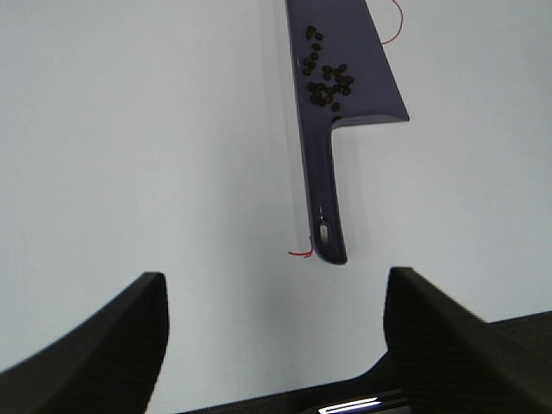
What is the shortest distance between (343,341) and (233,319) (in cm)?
10.3

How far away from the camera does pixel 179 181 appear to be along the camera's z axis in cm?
42.0

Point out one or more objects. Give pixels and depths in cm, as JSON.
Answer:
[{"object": "beans", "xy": [328, 78], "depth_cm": 44.3}, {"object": "dustpan", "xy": [323, 185], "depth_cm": 42.0}]

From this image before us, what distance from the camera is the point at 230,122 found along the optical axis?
1.424 ft

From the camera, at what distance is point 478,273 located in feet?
1.347

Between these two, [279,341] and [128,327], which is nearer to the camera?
[128,327]

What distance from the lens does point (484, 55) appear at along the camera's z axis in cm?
45.6

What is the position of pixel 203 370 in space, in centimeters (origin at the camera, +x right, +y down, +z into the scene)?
(-6.4, 16.3, 38.5)

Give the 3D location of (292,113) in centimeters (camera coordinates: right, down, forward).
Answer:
(1.9, -7.7, 43.8)

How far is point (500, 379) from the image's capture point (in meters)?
0.069

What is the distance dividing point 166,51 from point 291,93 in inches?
5.43

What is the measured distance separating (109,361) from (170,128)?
369mm

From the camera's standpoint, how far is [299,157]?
16.88 inches

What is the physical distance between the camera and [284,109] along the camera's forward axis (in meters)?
0.438

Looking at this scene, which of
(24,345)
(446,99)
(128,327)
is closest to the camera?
(128,327)

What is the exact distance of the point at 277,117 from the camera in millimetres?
437

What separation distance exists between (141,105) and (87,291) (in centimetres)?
18.8

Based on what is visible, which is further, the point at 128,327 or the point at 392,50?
the point at 392,50
